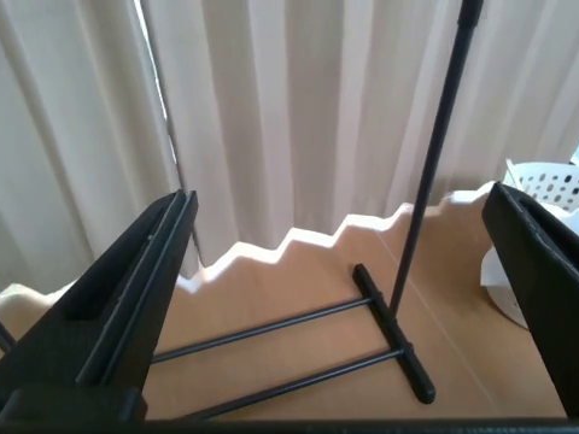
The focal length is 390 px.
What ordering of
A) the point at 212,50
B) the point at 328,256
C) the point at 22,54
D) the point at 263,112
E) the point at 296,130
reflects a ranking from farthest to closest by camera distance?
the point at 328,256
the point at 296,130
the point at 263,112
the point at 212,50
the point at 22,54

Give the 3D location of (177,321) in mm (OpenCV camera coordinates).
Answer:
(-294, 276, 1058)

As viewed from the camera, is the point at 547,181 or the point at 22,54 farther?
the point at 547,181

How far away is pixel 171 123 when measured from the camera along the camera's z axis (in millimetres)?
860

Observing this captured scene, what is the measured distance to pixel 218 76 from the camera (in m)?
0.876

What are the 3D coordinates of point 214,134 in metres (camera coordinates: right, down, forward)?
(-0.180, -0.199, 0.957)

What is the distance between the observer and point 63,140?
82.2 cm

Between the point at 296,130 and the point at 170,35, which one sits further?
the point at 296,130

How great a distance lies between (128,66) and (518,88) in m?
1.058

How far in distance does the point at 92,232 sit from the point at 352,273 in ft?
2.321

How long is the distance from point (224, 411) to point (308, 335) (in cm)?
27.2

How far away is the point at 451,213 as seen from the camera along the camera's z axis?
4.507 ft

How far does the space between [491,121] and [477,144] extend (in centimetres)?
8.0

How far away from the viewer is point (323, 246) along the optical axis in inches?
49.68

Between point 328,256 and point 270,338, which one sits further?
point 328,256

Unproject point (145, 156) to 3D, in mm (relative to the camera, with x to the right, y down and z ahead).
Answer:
(-326, -139, 910)

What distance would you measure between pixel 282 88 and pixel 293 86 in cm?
2.9

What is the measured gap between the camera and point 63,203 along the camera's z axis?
0.936m

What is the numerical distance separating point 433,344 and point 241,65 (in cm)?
81.6

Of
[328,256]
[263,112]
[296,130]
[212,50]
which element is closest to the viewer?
[212,50]

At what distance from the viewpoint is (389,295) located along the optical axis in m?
1.111

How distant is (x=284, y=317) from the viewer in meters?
1.064

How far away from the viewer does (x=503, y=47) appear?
1023 mm
